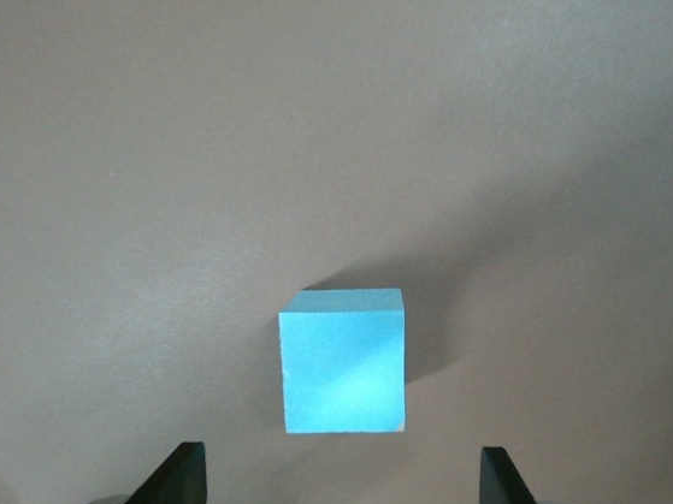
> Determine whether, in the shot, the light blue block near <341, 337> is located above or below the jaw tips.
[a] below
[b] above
b
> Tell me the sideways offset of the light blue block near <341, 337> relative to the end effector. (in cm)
0.5 cm left.
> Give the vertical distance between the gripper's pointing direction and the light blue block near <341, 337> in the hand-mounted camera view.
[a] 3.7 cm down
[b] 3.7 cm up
b
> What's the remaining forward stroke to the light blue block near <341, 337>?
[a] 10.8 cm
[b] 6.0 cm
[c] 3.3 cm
b
